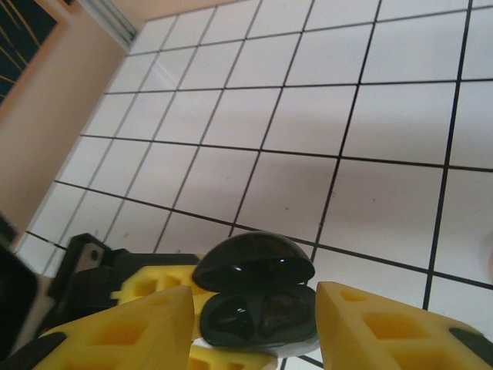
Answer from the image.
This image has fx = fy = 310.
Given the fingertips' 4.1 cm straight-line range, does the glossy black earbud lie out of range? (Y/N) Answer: N
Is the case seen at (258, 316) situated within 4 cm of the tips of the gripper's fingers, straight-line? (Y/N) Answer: Y
